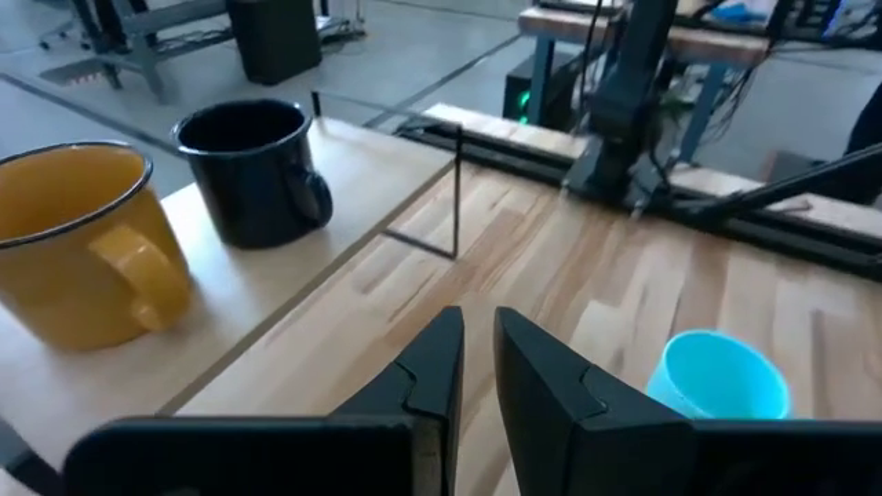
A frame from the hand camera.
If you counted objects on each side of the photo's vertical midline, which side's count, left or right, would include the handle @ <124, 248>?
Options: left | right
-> left
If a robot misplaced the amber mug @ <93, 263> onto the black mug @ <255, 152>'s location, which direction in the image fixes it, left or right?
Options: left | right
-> left
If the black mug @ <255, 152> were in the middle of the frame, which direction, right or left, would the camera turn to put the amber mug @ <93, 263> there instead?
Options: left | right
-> left
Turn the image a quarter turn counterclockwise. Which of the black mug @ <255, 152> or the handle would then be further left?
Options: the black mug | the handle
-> the black mug
